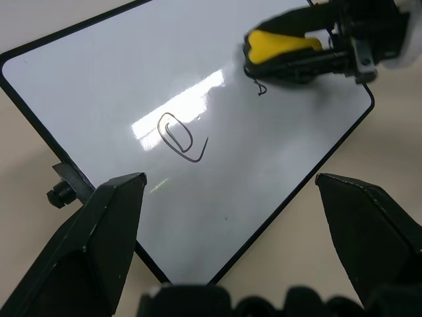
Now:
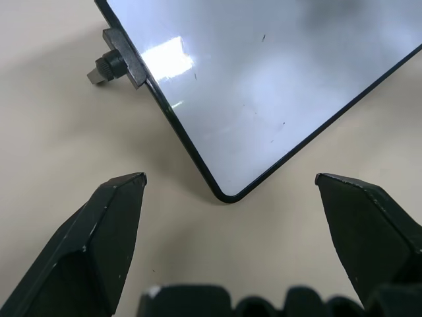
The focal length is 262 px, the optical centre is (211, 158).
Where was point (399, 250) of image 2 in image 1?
on the gripper
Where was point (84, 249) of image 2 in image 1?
on the gripper
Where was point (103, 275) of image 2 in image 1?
on the gripper
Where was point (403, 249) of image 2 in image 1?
on the gripper
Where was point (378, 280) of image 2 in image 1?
on the gripper
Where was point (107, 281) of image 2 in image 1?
on the gripper
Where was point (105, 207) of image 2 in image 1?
on the gripper
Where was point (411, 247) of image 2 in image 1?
on the gripper
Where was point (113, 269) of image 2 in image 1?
on the gripper
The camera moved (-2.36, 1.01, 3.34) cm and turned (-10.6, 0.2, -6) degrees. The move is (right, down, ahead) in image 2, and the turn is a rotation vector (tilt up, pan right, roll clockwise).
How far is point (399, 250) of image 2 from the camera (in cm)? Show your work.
Match in image 1: it moves with the camera, so can't triangulate
Depth: about 6.2 cm
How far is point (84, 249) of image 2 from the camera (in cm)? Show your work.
Match in image 1: it moves with the camera, so can't triangulate
Depth: about 5.8 cm
